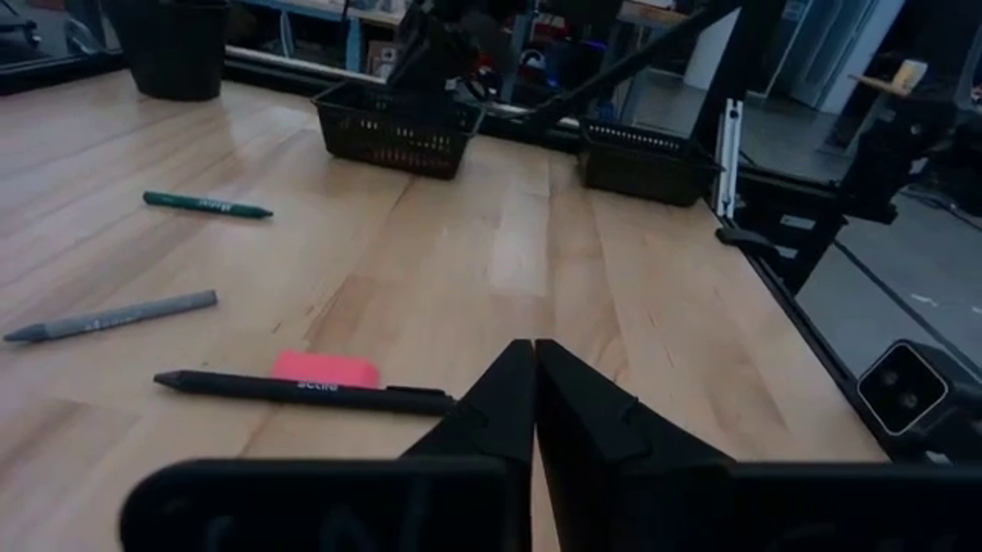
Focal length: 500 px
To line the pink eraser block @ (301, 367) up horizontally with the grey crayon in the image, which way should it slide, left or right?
Left
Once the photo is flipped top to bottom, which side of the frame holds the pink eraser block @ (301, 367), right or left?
Left
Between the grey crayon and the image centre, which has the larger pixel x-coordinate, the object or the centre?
The centre
